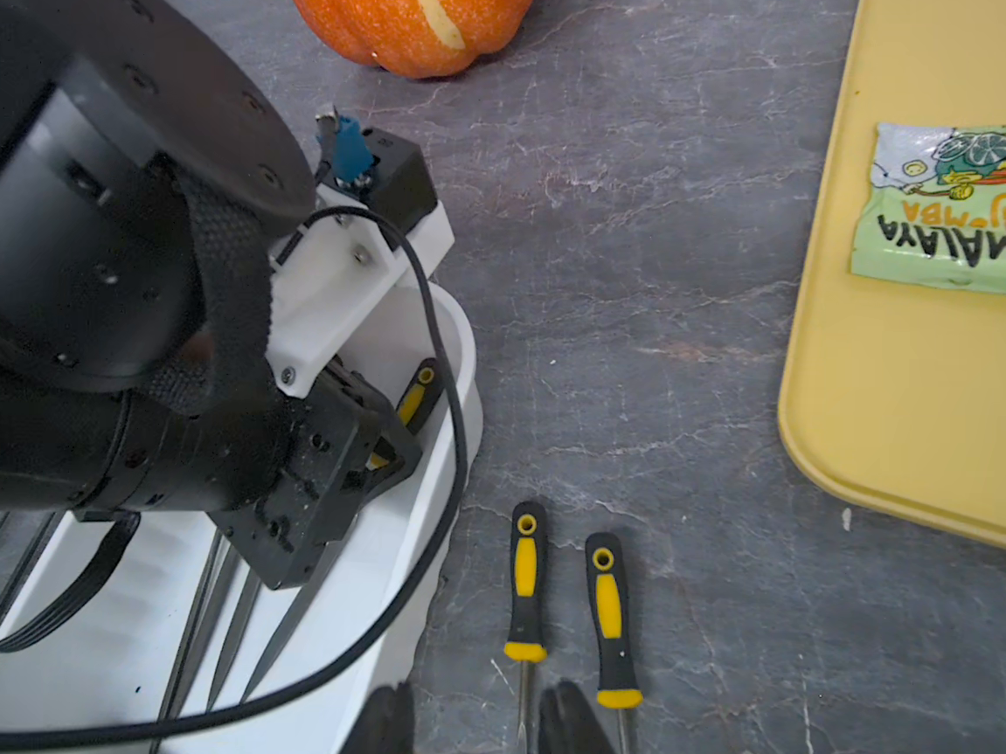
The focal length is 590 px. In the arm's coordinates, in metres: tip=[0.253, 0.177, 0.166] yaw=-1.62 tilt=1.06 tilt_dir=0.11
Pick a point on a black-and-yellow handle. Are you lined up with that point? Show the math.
Black-and-yellow handle: at (604, 552)
Going straight down, the gripper lands at: (589, 753)
Error right in the image ≈ 0.015 m
Error up in the image ≈ 0.066 m
Image right, in the arm's axes = (cos(yaw), sin(yaw)) = (cos(-1.62), sin(-1.62)) = (-0.049, -0.999)
Image up, in the arm's axes = (-sin(yaw), cos(yaw)) = (0.999, -0.049)
Move = error right × image right + error up × image up = 0.015 × (-0.049, -0.999) + 0.066 × (0.999, -0.049) = (0.065, -0.018) m
Goal = tip + move = (0.253, 0.177) + (0.065, -0.018) = (0.318, 0.159) m
Length of the move = √(0.065² + (-0.018)²) = 0.067 m
Lined up (within 0.02 m)? 0.067 ≥ 0.02, so no
